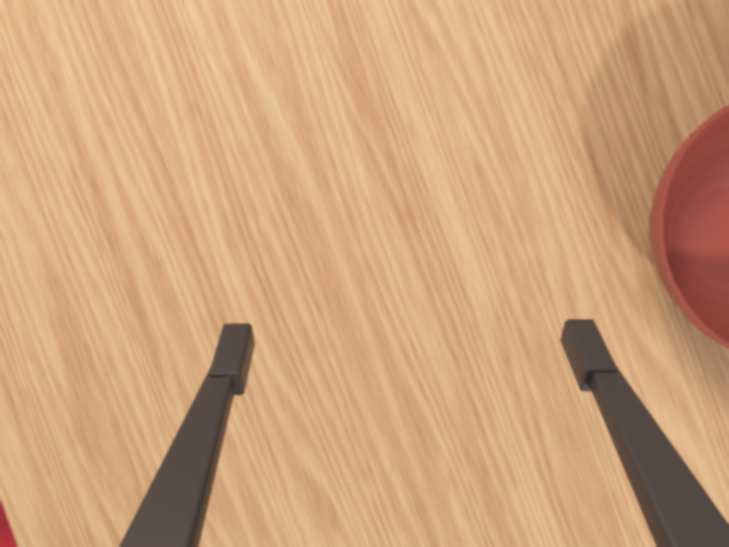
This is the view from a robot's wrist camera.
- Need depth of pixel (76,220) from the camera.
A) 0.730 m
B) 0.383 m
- B) 0.383 m
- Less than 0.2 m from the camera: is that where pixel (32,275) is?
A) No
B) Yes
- A) No
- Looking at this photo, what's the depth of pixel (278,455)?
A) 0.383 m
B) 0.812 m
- A) 0.383 m
